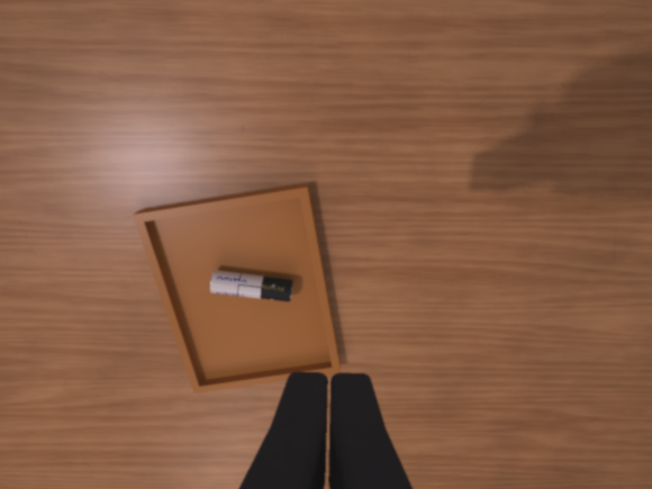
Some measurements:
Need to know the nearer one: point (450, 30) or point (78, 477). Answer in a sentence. Of point (450, 30) and point (78, 477), nearest the camera position is point (450, 30).
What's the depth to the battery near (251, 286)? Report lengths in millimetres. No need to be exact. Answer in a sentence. The image puts the battery near (251, 286) at a depth of 260 mm.
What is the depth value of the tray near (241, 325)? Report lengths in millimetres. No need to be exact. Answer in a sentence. The estimated depth of the tray near (241, 325) from the camera is 285 mm.
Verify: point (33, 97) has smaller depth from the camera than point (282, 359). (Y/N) Y.
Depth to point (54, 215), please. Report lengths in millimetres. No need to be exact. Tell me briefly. The distance between the lens and point (54, 215) is 262 mm.
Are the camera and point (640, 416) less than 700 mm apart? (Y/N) Y.
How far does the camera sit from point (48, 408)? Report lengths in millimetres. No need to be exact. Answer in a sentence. In this image, the depth of point (48, 408) is roughly 313 mm.
